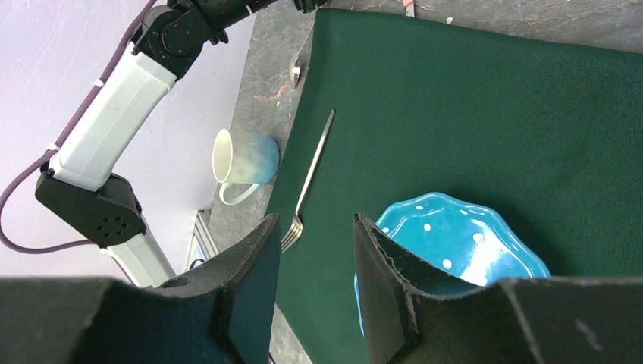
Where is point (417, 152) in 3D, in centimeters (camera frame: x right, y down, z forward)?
(9.9, -3.1, 33.2)

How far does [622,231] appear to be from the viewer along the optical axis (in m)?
0.205

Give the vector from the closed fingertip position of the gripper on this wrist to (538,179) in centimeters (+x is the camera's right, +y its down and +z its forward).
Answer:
(16.5, -2.0, 9.3)

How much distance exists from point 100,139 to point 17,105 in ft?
1.278

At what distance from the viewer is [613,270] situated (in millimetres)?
209

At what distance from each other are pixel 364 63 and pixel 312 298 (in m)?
0.320

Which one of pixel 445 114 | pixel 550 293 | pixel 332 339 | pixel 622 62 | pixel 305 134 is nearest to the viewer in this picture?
pixel 550 293

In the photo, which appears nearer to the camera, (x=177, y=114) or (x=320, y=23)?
(x=320, y=23)

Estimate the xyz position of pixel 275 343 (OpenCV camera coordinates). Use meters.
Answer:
(-0.074, 0.270, 0.548)

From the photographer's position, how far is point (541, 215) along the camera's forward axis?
0.241 m

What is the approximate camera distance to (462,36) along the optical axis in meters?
0.286

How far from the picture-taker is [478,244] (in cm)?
26.9

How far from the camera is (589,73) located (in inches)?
8.45

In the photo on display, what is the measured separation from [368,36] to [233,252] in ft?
1.150

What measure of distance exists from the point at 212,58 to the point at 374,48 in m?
0.487

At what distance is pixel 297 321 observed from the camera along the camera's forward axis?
1.605 ft

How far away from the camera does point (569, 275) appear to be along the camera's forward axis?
227 millimetres

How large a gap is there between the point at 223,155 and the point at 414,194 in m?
0.347

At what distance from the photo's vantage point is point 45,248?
740mm

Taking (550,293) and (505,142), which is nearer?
(550,293)

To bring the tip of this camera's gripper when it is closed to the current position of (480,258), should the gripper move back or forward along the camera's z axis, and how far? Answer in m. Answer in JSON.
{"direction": "forward", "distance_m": 0.118}

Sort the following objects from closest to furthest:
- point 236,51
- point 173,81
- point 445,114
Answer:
point 445,114 < point 173,81 < point 236,51

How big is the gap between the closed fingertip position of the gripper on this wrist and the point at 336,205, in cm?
28.2

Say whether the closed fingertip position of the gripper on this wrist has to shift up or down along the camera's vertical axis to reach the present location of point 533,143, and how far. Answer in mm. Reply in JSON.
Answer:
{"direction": "up", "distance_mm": 46}

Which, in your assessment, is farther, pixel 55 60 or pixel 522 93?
pixel 55 60

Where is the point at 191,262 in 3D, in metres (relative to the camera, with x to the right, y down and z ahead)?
(-0.359, 0.223, 0.915)

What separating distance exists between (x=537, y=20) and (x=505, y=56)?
0.036 m
